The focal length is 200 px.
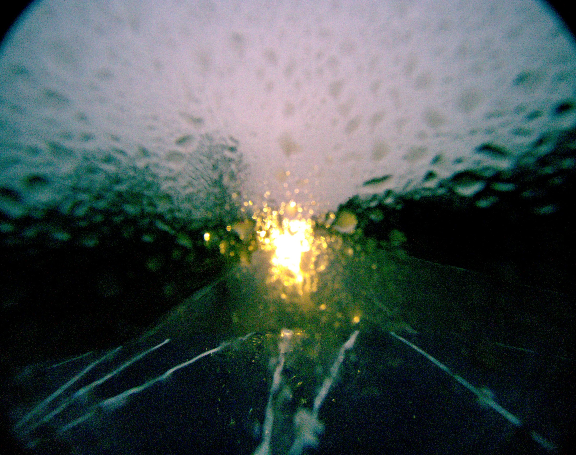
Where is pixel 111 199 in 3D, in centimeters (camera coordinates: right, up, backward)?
(-1668, 281, -1896)

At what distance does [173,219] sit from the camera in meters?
66.7

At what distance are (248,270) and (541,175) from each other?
1379 centimetres

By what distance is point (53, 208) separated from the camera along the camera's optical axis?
40120mm

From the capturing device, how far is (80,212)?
4244 cm

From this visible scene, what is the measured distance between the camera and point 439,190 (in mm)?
14819

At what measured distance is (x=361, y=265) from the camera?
8586 mm

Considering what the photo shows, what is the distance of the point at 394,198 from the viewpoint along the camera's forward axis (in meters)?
28.3

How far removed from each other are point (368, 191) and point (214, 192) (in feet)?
74.2

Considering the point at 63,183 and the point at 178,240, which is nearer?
the point at 178,240

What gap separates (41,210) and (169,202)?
27.4 meters

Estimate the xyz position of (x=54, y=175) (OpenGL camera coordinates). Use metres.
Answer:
(-45.30, 10.42, -39.10)

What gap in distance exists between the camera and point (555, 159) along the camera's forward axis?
360 inches

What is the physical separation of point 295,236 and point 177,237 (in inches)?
777

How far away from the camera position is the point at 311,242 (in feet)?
69.2

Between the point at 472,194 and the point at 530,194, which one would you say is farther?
the point at 472,194

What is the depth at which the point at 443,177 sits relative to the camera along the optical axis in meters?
14.8

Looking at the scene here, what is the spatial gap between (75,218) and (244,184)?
37.2 meters

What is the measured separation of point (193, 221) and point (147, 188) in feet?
129

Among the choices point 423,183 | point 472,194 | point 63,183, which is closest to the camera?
point 472,194

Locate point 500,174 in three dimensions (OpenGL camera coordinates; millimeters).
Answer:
(11218, 2947, -10740)

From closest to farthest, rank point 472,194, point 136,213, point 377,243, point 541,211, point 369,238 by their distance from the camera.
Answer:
point 541,211 < point 472,194 < point 377,243 < point 369,238 < point 136,213
